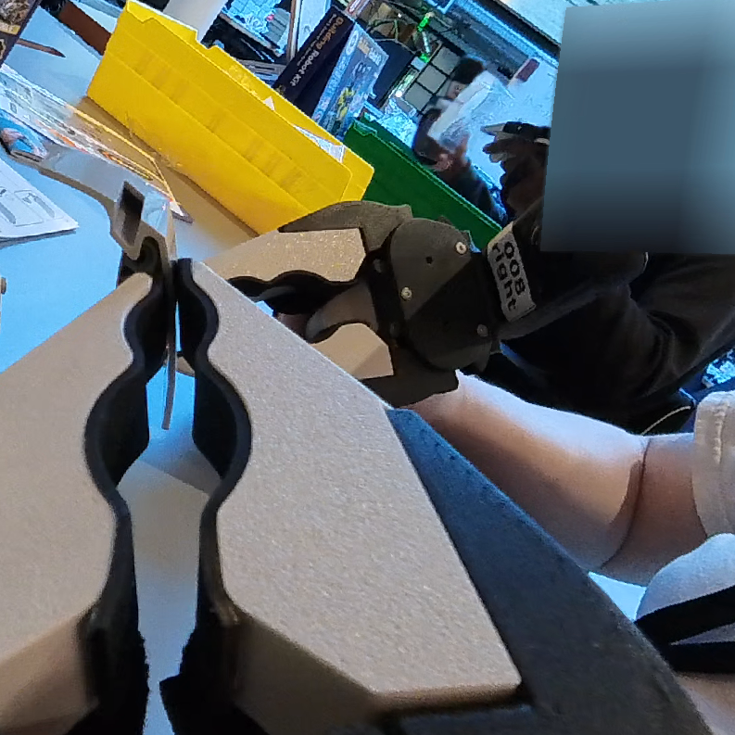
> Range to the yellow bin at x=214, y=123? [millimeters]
Roughly 700 millimeters from the viewpoint.
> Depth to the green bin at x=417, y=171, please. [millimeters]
It's about 1163 millimeters away.
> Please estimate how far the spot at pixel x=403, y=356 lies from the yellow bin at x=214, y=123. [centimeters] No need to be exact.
My estimate is 46 centimeters.
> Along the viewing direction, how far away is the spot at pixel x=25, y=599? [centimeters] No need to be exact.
Depth: 7 centimeters.
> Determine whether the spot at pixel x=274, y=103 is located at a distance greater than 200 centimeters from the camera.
no
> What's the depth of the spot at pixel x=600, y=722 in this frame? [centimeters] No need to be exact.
7 centimeters.
